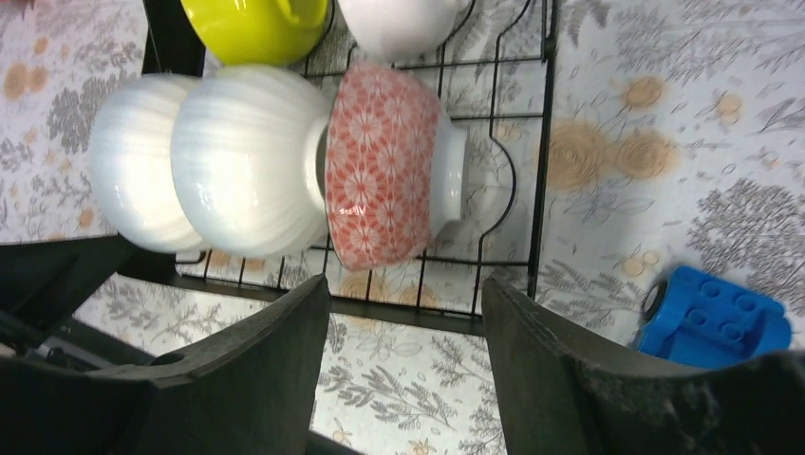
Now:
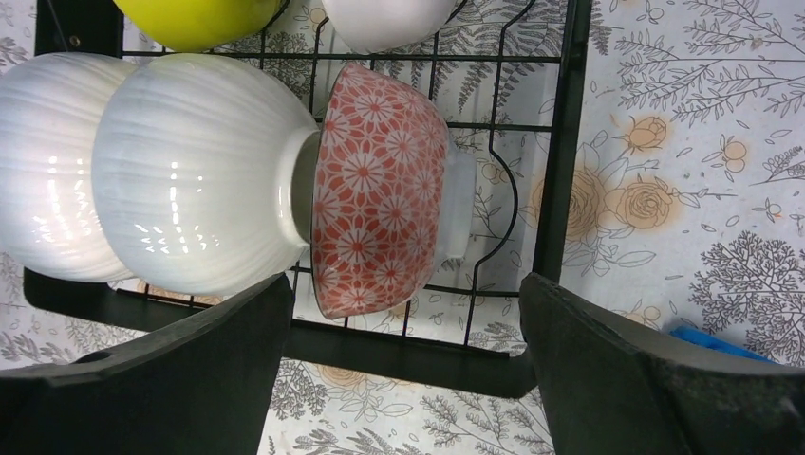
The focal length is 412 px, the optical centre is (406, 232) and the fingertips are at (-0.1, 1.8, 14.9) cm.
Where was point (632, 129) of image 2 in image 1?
[630, 89]
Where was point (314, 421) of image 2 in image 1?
[334, 358]
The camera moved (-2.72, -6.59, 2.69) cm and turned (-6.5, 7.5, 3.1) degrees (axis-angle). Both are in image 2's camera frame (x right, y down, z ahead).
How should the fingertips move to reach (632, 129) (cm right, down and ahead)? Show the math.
Match in image 1: (630, 89)
Lens distortion: small
With the camera's turn undone = (630, 89) rotated by (6.5, -7.5, -3.1) degrees = (564, 34)
Disparity in y = 34 - 129 = -95 px
Pixels from centre = 34 - 232 = -198 px
Depth = (focal length * move down - pixels from centre * move ahead) / disparity = (412 * (-6.59) - (-198) * 2.69) / (-95) = (-2715.08 - (-532.62)) / (-95) = -2182.46 / (-95) = 23.0 cm
Right of the camera = (x - centre x) * depth / focal length = (632 - 406) * 23.0 / 412 = 12.6 cm
Down from the camera = (y - centre y) * depth / focal length = (129 - 232) * 23.0 / 412 = -5.8 cm
Offset = (right, down, depth) - fingertips = (12.6, -5.8, 23.0) - (-0.1, 1.8, 14.9) = (12.7, -7.6, 8.1) cm
Between the fingers? no
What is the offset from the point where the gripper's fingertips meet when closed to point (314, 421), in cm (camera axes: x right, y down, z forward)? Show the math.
Match in image 1: (334, 358)
Lens distortion: small
With the camera's turn undone = (334, 358) rotated by (6.5, -7.5, -3.1) degrees = (285, 317)
Disparity in y = 317 - 421 = -104 px
Pixels from centre = 317 - 232 = 85 px
Depth = (focal length * move down - pixels from centre * move ahead) / disparity = (412 * (-6.59) - 85 * 2.69) / (-104) = (-2715.08 - 228.65) / (-104) = -2943.73 / (-104) = 28.3 cm
Right of the camera ≈ -6.4 cm
Down from the camera ≈ 13.2 cm
Offset = (right, down, depth) - fingertips = (-6.4, 13.2, 28.3) - (-0.1, 1.8, 14.9) = (-6.3, 11.4, 13.4) cm
Between the fingers? no
